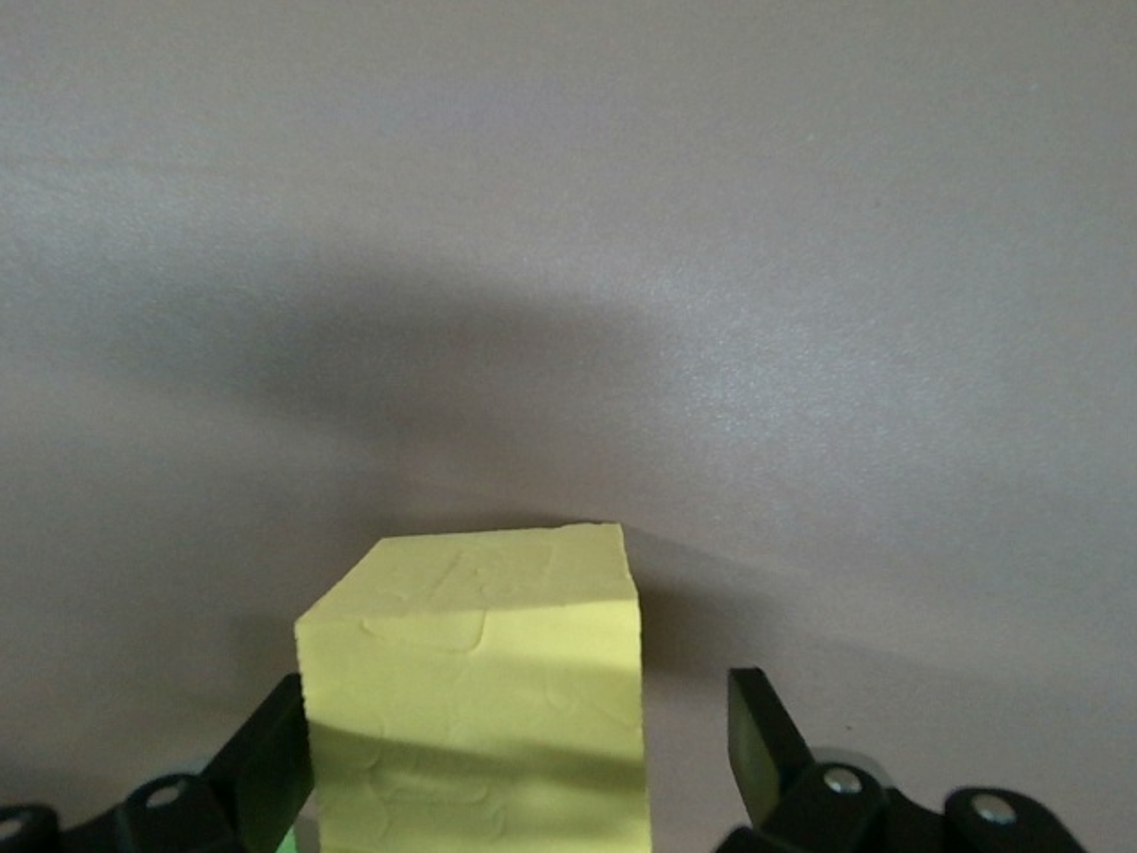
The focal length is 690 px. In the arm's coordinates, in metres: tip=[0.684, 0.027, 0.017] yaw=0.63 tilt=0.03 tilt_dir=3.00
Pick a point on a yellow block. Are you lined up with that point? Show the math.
Yellow block: at (478, 693)
Spot straight below the gripper: (527, 679)
Error right in the picture ≈ -0.005 m
Error up in the picture ≈ 0.016 m (as if seen from straight overhead; perspective puts the point's pixel below the landing spot)
Picture right, in the arm's axes = (cos(yaw), sin(yaw)) = (cos(0.63), sin(0.63)) = (0.808, 0.589)
Picture up, in the arm's axes = (-sin(yaw), cos(yaw)) = (-0.589, 0.808)
Move = error right × picture right + error up × picture up = -0.005 × (0.808, 0.589) + 0.016 × (-0.589, 0.808) = (-0.013, 0.010) m
Target = tip + move = (0.684, 0.027) + (-0.013, 0.010) = (0.671, 0.037) m
Distance to move = √((-0.013)² + 0.010²) = 0.016 m
Lined up (within 0.02 m)? 0.016 < 0.02, so yes
